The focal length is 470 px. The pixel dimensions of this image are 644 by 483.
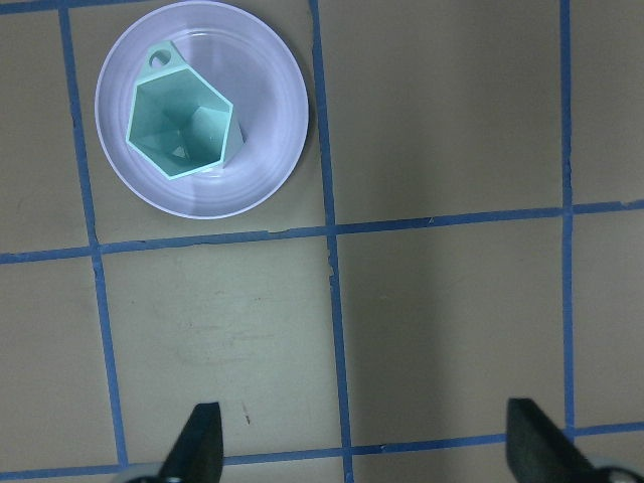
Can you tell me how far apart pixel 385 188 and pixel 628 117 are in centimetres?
25.2

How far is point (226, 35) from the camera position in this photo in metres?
0.446

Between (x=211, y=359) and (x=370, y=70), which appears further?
(x=211, y=359)

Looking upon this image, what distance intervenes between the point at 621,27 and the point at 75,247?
0.588 metres

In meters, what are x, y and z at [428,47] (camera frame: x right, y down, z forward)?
(0.101, -0.192, 0.457)

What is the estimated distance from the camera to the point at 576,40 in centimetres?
45.6

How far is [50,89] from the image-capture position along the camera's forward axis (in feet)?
1.514

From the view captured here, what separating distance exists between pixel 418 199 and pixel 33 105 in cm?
39.6

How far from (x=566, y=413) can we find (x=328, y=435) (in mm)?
257

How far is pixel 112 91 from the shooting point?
1.459 ft

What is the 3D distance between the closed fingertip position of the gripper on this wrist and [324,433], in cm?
37.4

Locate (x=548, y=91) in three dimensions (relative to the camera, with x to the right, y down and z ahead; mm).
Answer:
(222, -151, 462)

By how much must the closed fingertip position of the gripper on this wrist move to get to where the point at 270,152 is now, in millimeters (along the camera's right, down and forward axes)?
(-66, -147, 299)

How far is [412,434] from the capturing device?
50.5cm

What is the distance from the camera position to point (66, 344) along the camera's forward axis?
19.34 inches

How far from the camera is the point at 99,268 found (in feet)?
1.582

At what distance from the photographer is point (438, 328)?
49.1 centimetres

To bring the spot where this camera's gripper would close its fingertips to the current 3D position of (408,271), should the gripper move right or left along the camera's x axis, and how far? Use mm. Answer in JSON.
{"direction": "right", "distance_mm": 74}

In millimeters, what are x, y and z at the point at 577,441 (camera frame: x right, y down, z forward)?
(274, 215, 506)

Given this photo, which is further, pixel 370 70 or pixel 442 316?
pixel 442 316

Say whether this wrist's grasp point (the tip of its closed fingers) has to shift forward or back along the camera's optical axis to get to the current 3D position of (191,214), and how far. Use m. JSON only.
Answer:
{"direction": "forward", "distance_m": 0.291}

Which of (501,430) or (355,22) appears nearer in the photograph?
(355,22)

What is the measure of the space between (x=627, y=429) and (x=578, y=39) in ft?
1.354

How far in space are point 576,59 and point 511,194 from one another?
5.69 inches

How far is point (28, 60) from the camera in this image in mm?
458
